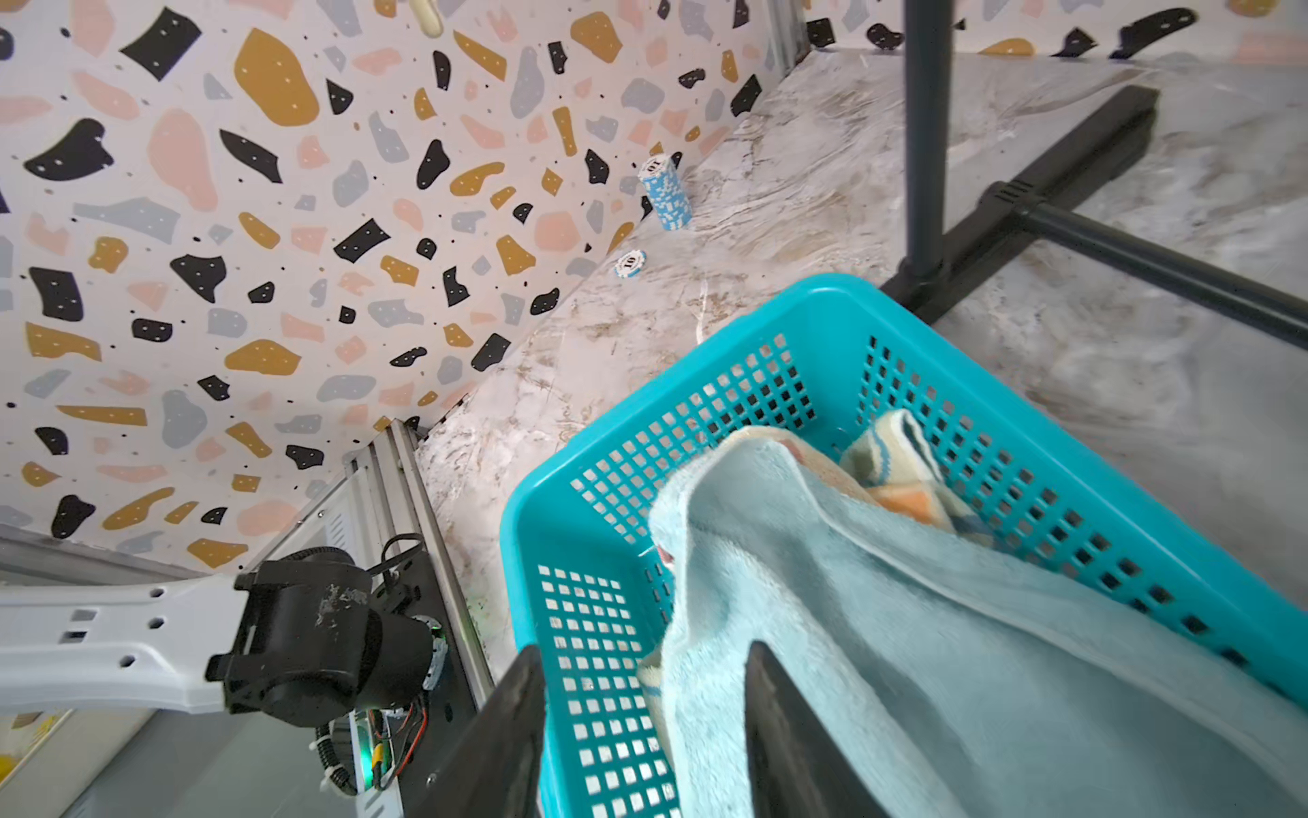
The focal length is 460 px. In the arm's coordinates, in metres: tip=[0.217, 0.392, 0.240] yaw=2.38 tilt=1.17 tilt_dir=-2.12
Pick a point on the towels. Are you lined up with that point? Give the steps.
Towels: at (883, 600)
Where the gripper would land, going straight down: (818, 744)
Error right in the image ≈ 0.049 m
Error up in the image ≈ 0.038 m
Image right, in the arm's axes = (cos(yaw), sin(yaw)) = (cos(2.38), sin(2.38)) = (-0.724, 0.690)
Image up, in the arm's axes = (-sin(yaw), cos(yaw)) = (-0.690, -0.724)
Move = error right * image right + error up * image up = 0.049 * (-0.724, 0.690) + 0.038 * (-0.690, -0.724) = (-0.062, 0.006) m
Target = tip + move = (0.217, 0.392) + (-0.062, 0.006) = (0.155, 0.398) m
Length of the move = sqrt((-0.062)^2 + 0.006^2) = 0.062 m
Lined up (within 0.02 m)? 0.062 >= 0.02, so no
